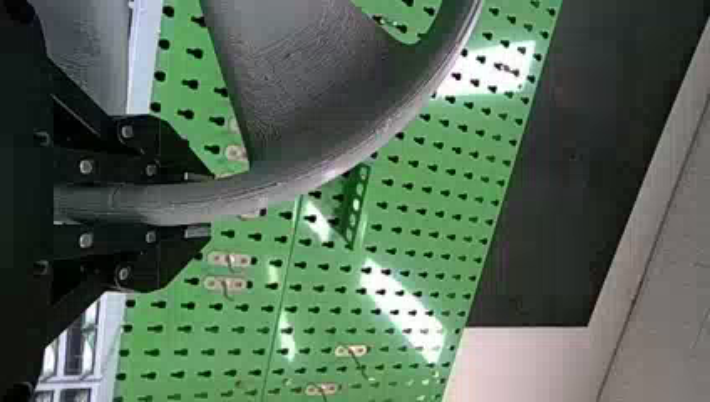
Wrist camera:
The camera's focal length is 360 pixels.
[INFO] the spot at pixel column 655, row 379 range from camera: 1.263 m
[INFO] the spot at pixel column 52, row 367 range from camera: 0.481 m
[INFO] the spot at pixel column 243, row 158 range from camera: 0.651 m
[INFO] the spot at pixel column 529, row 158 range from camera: 0.977 m
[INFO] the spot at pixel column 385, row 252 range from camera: 0.805 m
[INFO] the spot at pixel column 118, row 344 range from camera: 0.629 m
